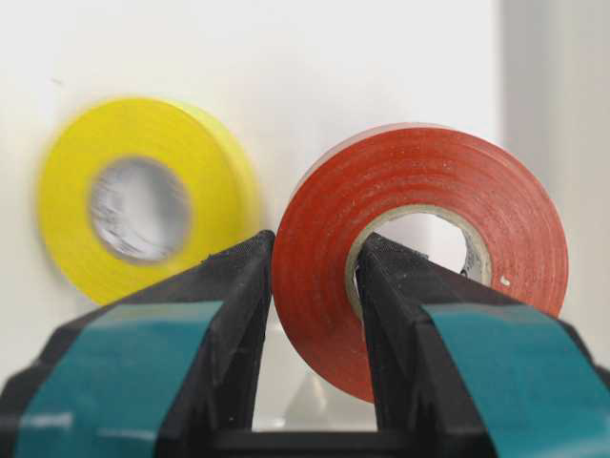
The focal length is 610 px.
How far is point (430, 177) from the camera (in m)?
0.134
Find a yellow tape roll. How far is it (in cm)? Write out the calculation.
Pixel: (134, 195)
Edges: (43, 237), (234, 141)
Size in pixels = √((234 − 43)² + (237 − 141)²) = 214 px
True size ≈ 7.4 cm
Distance from the camera = focal length × true size ÷ size in pixels = 610 × 7.4 ÷ 214 = 21.1 cm
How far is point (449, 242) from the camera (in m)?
0.206
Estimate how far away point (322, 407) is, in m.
0.222
